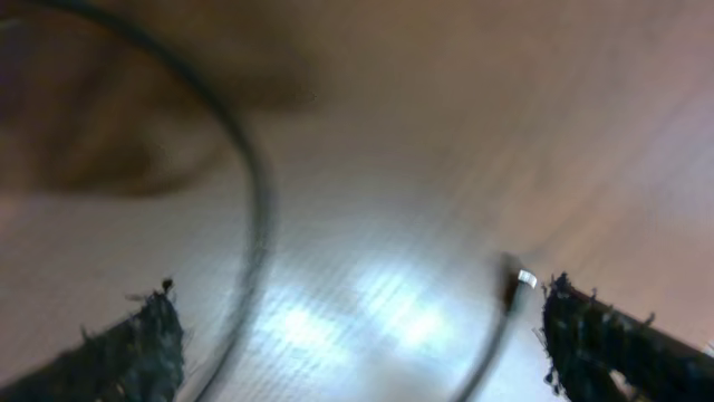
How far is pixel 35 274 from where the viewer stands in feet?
0.45

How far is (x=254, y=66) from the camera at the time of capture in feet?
0.49

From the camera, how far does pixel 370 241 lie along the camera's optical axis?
0.18m

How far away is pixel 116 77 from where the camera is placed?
13.4cm

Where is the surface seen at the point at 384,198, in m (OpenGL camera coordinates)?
(0.015, 0.001, -0.181)

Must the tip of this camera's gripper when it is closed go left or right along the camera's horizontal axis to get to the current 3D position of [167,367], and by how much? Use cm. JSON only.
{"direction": "left", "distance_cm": 4.8}

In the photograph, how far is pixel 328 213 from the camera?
0.566ft

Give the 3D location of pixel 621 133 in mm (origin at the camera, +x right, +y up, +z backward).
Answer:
(173, 43, -231)

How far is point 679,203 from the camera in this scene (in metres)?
0.27

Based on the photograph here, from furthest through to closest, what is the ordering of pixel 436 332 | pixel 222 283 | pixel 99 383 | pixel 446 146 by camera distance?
pixel 436 332, pixel 446 146, pixel 222 283, pixel 99 383

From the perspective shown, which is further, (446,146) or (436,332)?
(436,332)

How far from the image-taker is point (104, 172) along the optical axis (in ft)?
0.45

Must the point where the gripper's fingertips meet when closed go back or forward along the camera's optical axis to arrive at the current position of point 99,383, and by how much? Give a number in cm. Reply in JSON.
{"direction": "back", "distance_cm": 2.5}

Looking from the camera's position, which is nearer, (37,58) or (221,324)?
(37,58)

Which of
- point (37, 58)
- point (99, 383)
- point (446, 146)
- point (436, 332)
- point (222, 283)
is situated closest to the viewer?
point (99, 383)

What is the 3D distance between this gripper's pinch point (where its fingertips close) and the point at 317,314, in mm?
90

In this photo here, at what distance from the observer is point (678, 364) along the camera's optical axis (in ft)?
0.20

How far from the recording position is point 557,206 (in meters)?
0.22

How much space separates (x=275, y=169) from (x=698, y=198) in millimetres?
318

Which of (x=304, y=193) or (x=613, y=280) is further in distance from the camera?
(x=613, y=280)

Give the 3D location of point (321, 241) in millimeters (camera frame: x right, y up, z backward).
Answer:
(-15, -20, -174)

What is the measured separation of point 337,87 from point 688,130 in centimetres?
26.1

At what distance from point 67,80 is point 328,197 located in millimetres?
109

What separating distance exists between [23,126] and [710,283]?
456 millimetres

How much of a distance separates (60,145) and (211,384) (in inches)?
4.72

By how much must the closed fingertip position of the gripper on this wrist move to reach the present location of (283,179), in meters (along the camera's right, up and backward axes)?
(-0.031, 0.044, -0.068)

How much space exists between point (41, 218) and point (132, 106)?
53 mm
